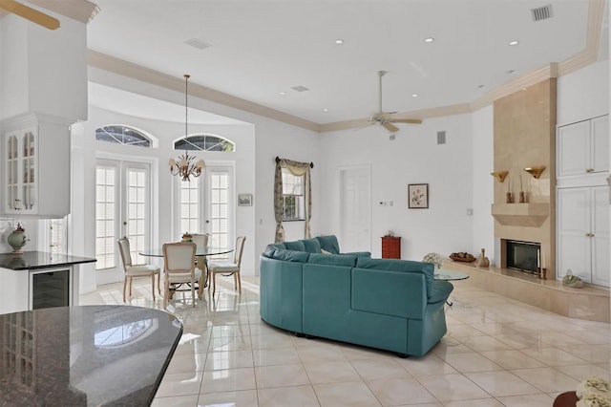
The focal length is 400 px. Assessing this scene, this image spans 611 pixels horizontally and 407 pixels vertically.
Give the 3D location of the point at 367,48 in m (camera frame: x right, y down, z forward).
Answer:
(0.79, -1.98, 5.06)

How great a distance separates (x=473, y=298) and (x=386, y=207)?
3036mm

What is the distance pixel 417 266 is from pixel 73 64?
13.0ft

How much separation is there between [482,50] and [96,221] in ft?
22.0

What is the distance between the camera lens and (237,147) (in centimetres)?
837

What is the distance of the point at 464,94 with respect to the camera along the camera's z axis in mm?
7164

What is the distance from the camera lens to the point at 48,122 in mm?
3854

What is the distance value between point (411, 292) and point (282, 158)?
5355 mm

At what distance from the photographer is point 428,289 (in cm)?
388

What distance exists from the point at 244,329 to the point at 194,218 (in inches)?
158

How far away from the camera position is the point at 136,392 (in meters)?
1.15

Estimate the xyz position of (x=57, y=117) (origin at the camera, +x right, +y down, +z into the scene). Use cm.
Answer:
(-243, -84, 388)

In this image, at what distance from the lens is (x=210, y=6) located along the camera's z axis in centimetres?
401

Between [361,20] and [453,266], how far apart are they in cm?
494

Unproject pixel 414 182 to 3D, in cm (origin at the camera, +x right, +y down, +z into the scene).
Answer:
(232, -46, 840)

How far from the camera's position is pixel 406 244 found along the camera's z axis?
8.48 m

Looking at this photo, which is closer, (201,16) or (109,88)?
(201,16)

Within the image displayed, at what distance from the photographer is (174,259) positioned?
5.56 m

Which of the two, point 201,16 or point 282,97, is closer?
point 201,16

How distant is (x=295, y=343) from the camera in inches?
168

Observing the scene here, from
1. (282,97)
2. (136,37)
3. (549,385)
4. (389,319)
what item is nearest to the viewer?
(549,385)

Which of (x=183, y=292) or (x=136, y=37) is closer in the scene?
(x=136, y=37)

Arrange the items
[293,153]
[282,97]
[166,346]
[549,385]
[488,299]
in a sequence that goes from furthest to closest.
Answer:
[293,153] → [282,97] → [488,299] → [549,385] → [166,346]
